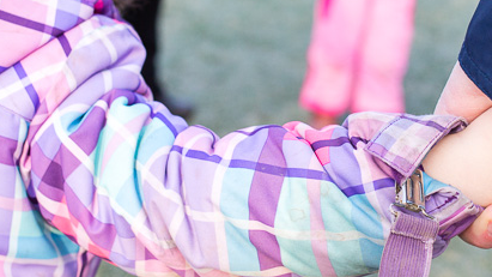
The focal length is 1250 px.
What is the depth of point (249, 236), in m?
0.81
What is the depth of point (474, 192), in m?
0.82
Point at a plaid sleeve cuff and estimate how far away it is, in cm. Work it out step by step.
Position in the image: (407, 161)
Edge pixels: (382, 114), (465, 228)
Size in pixels = √((465 − 382)² + (228 − 114)²) = 141 px
Physical size ≈ 9.0 cm
Distance from the camera = focal length × physical size / size in pixels = 1250 × 9.0 / 141 = 79.8 cm
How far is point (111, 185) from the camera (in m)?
0.83
